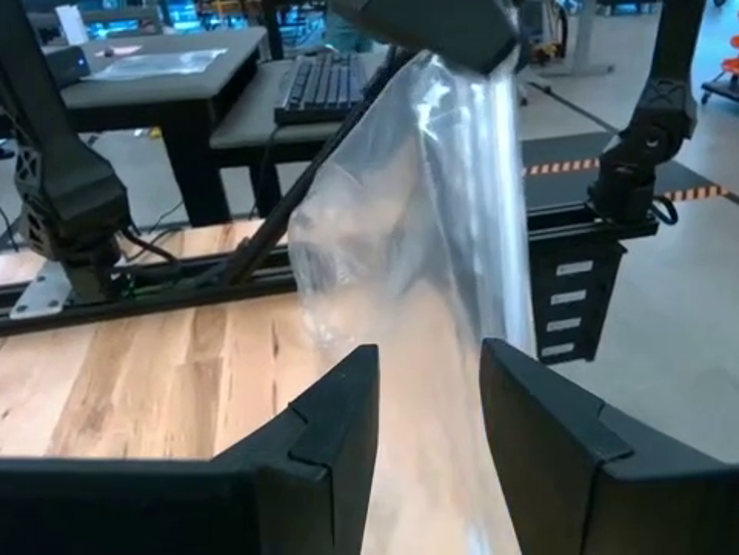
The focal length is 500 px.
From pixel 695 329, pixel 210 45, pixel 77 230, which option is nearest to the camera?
pixel 77 230

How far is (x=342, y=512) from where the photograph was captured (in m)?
0.064

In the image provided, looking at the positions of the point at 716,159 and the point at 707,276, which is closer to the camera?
the point at 707,276

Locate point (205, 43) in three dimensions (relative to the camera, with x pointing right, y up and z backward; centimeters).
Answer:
(-35.3, 50.3, -108.5)

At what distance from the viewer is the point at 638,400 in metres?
1.451

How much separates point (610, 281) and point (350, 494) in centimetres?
61.7

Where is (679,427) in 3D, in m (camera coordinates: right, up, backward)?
(0.874, -0.423, -1.361)

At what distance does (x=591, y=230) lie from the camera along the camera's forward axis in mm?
580

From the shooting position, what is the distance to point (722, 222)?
2266mm

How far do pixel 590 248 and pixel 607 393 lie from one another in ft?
3.541

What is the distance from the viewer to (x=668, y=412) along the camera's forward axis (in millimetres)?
1404

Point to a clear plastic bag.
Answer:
(413, 232)

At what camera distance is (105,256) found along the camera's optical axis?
20.40 inches

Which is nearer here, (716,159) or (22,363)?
(22,363)

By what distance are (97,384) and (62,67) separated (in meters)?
0.633

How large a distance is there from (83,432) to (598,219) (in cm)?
59.0

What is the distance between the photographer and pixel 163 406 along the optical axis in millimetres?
430

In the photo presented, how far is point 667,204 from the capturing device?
58.8 centimetres
